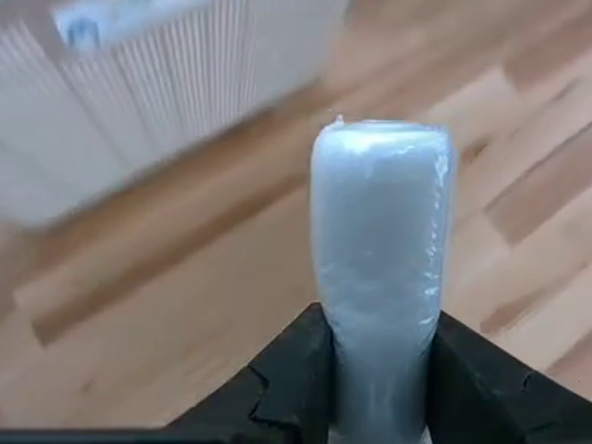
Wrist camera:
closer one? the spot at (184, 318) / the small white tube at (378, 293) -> the small white tube at (378, 293)
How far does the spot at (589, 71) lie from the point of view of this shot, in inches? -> 17.4in
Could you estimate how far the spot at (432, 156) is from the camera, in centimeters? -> 8.0cm
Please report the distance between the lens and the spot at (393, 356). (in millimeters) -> 88mm
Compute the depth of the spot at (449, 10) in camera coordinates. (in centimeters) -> 44.6cm
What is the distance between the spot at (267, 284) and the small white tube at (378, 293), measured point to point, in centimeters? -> 28.3cm
